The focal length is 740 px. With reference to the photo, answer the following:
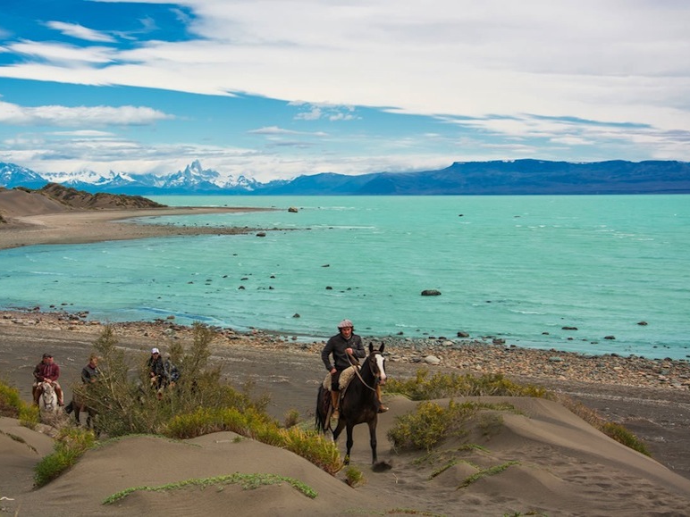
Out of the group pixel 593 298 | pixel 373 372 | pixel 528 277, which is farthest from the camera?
pixel 528 277

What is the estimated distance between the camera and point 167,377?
14.7m

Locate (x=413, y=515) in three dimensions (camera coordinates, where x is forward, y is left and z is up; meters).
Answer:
(8.82, -0.82, -3.08)

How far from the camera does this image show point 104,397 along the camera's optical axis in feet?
44.3

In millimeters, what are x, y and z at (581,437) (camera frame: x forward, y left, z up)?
(14491, -4633, -3505)

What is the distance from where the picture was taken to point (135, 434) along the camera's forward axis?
11.4 metres

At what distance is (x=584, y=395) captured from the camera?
23206 millimetres

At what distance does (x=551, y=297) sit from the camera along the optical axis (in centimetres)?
4886

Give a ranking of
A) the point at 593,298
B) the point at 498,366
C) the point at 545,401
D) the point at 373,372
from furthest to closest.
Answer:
1. the point at 593,298
2. the point at 498,366
3. the point at 545,401
4. the point at 373,372

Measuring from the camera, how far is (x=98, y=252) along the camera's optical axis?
7340cm

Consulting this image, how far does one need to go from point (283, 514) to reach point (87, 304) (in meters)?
37.2

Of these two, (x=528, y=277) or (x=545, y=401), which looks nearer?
(x=545, y=401)

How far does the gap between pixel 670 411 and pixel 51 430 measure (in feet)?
54.6

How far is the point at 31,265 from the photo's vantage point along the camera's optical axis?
60.9 metres

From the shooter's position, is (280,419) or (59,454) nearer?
(59,454)

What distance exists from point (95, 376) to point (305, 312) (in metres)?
27.1

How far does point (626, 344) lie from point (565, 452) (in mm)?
23074

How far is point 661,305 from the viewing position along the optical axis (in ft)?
150

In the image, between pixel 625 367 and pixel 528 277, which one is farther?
pixel 528 277

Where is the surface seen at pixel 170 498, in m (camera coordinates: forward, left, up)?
(8.51, 2.03, -2.79)

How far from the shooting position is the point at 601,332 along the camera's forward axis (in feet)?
121

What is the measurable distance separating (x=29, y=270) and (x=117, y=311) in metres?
21.4

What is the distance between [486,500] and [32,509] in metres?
6.14
